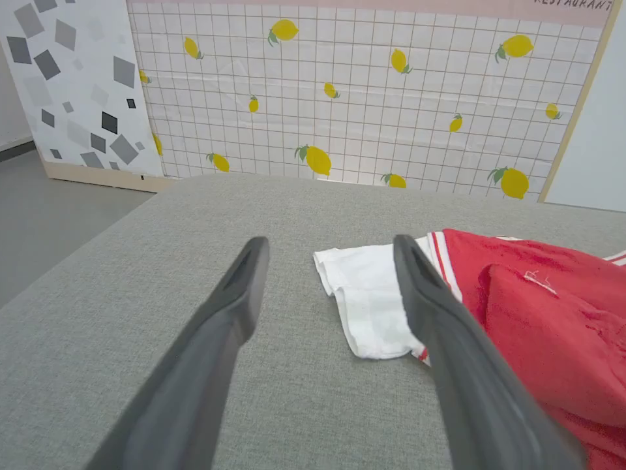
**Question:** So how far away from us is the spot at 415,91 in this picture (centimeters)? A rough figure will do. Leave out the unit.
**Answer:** 84

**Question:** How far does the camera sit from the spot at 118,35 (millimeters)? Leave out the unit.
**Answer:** 922

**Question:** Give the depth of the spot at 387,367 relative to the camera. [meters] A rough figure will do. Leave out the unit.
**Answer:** 0.22

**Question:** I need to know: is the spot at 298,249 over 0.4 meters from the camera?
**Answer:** no

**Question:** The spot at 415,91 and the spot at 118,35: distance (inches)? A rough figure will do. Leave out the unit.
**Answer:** 35

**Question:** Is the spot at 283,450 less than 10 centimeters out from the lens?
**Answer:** no

